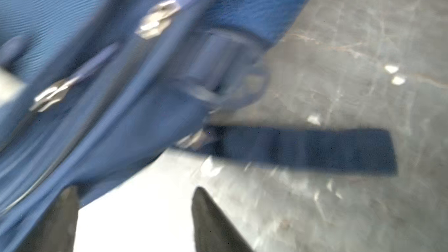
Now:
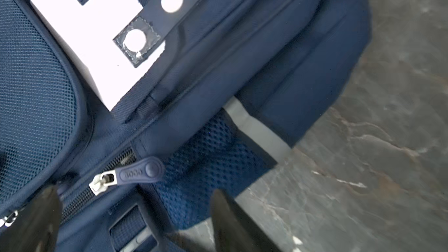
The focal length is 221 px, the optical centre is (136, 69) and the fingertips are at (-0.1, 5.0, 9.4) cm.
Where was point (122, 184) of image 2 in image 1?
[187, 6]
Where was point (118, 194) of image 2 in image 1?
[181, 25]
